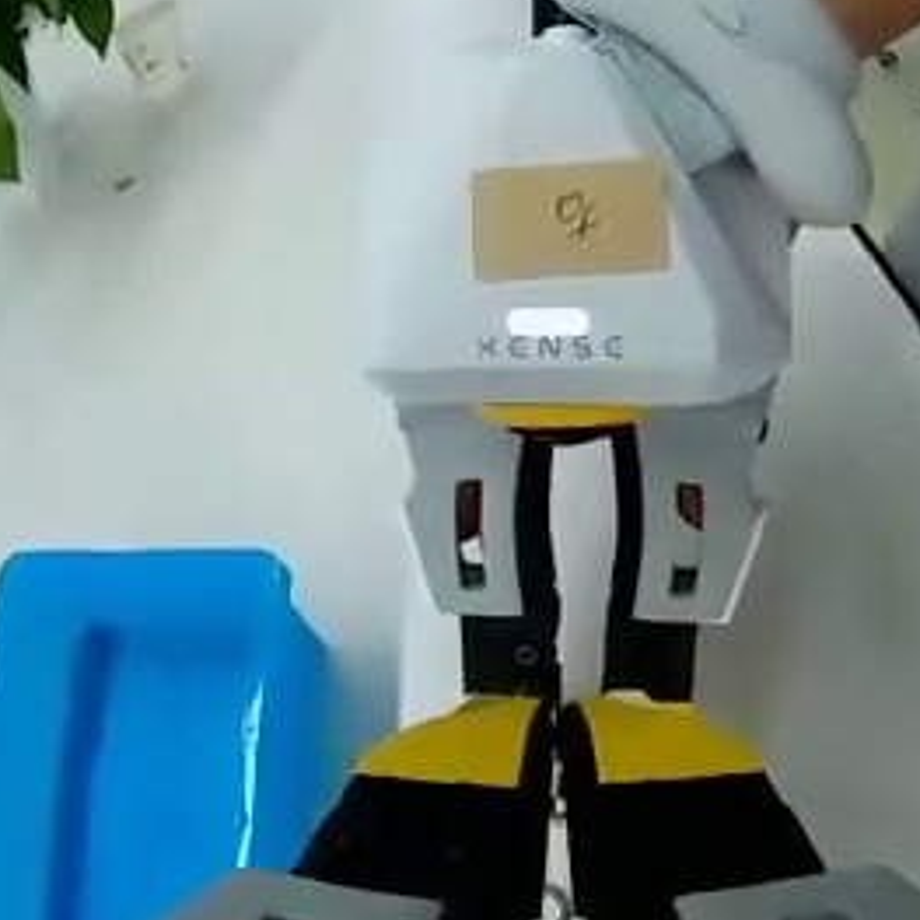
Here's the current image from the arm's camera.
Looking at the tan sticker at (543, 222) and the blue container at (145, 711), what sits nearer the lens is the tan sticker.
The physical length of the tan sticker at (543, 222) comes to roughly 2.5 cm.
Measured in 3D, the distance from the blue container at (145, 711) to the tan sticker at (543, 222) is 23.9 cm.
